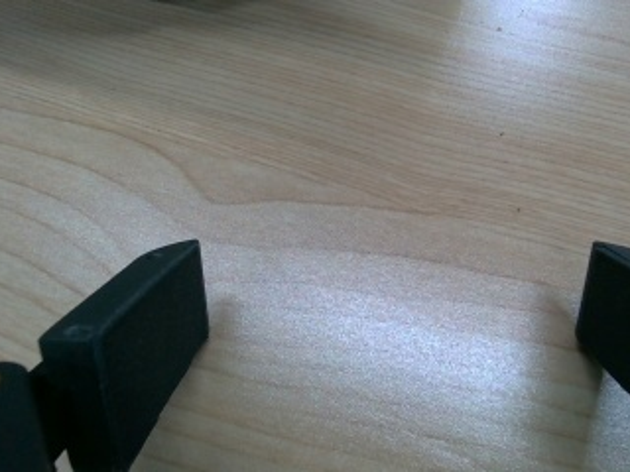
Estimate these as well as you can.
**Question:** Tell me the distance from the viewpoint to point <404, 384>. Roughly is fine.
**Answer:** 9 centimetres

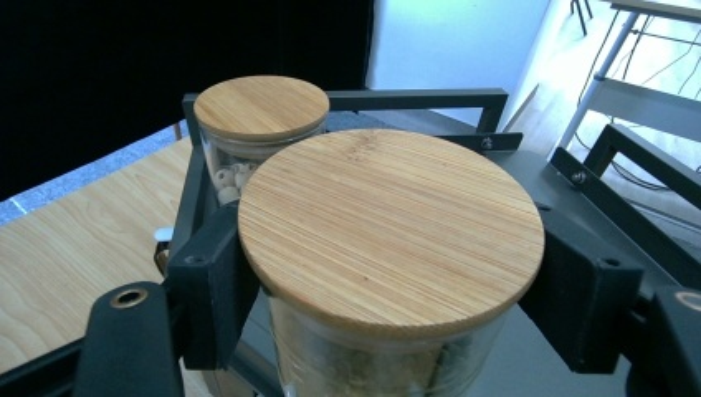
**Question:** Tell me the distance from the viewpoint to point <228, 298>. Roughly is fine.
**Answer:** 7 centimetres

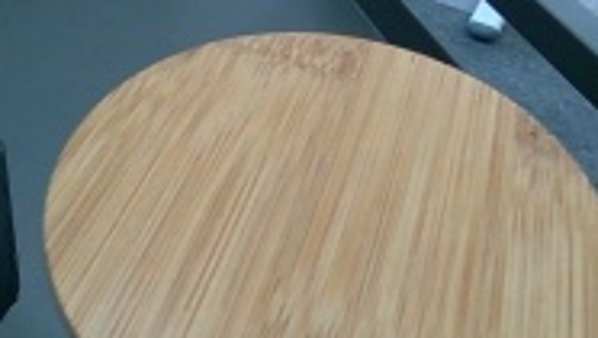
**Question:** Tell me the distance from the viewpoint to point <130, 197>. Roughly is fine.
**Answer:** 8 centimetres

